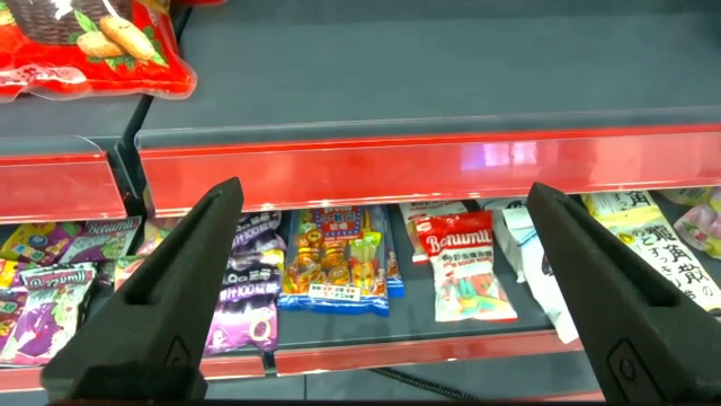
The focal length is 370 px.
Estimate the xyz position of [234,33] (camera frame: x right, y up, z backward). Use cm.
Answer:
(-9.5, 13.3, -27.8)

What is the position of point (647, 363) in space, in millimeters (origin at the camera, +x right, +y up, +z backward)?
(57, -31, -73)

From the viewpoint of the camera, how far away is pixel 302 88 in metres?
0.237

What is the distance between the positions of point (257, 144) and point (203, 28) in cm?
14.3

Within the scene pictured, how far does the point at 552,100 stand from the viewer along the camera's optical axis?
229 millimetres

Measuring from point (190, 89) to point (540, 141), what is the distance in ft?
0.705

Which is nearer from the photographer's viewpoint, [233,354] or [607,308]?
[607,308]

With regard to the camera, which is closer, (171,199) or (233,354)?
(171,199)

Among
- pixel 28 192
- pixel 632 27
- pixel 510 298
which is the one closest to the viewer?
pixel 28 192

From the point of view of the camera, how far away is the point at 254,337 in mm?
446

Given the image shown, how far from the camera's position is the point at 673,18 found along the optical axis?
11.40 inches

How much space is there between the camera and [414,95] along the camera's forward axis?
233 mm

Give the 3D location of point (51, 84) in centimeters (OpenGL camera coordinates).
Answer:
(-18.9, 7.6, -22.2)

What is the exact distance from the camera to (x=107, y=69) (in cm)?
22.6

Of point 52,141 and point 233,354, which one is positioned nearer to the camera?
point 52,141

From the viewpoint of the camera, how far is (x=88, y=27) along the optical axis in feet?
0.722

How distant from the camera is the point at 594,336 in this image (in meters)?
0.090

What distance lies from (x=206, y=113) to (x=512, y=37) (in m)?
0.224

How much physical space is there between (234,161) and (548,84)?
20.4 cm

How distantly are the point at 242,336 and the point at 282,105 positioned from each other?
32.8 centimetres

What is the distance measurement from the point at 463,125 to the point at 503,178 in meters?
0.042

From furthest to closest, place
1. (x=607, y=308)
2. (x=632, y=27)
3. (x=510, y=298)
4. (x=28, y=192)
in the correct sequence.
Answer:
(x=510, y=298) → (x=632, y=27) → (x=28, y=192) → (x=607, y=308)

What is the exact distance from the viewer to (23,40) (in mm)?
222
